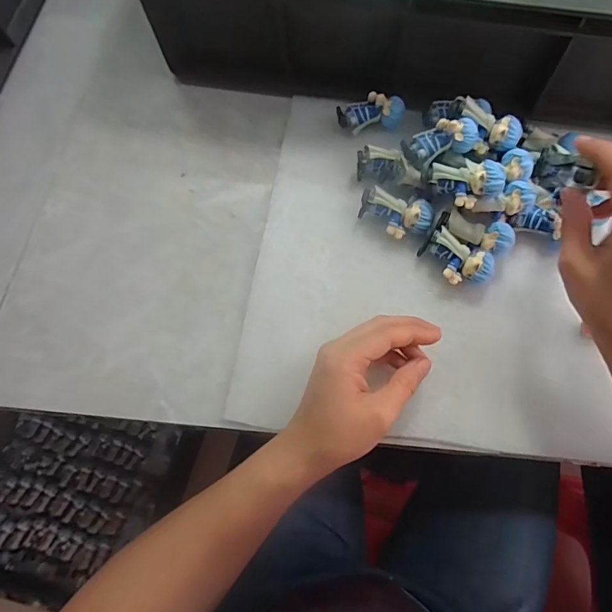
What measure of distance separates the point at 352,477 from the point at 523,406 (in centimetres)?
24.4

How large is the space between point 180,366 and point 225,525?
0.119m

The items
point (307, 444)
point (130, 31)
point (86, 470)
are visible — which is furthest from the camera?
point (86, 470)

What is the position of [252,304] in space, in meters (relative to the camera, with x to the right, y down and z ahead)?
(-0.040, -0.003, 0.350)

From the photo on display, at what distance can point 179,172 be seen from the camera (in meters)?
0.405

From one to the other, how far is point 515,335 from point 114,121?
422 mm

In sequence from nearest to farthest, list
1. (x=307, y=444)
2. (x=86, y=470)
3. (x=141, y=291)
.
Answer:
(x=307, y=444) < (x=141, y=291) < (x=86, y=470)

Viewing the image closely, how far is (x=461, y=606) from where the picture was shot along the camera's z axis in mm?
446

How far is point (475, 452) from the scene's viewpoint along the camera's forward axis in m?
0.313

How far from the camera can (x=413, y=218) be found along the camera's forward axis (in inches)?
13.59

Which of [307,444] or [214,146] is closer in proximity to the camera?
[307,444]

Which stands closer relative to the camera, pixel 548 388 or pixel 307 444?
pixel 307 444

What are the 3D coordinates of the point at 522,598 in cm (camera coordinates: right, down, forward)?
(22.5, 29.9, 43.2)

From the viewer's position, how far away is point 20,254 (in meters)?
0.389

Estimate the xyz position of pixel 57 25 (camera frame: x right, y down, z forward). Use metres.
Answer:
(-0.264, -0.305, 0.485)

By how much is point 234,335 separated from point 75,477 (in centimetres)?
86.8

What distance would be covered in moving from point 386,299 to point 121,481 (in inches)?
34.77

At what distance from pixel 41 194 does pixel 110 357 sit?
16.7 centimetres

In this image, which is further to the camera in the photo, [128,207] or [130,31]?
[130,31]

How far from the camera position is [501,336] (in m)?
0.338

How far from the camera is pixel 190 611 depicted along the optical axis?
30.2 cm

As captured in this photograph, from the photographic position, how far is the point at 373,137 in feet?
1.313

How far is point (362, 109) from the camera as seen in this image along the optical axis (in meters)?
0.386
